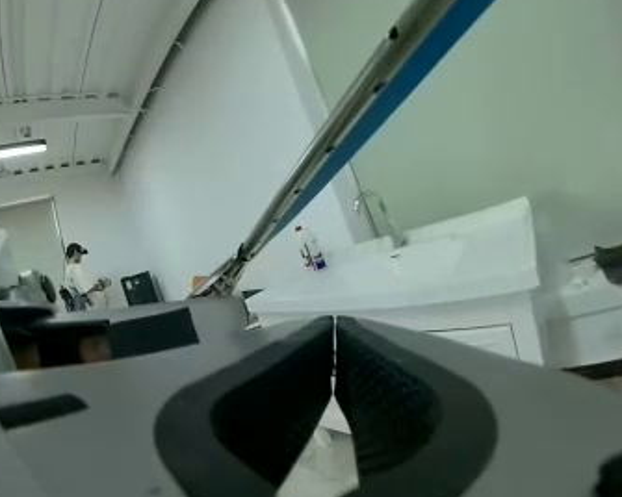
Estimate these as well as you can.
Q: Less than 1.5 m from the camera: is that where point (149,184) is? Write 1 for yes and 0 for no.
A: 0
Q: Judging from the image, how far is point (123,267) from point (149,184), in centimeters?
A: 165.8
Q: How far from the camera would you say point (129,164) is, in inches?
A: 140.4
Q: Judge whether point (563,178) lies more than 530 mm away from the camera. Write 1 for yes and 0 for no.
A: 1
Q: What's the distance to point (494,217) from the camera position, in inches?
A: 35.2
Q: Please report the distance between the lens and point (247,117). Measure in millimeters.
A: 1612
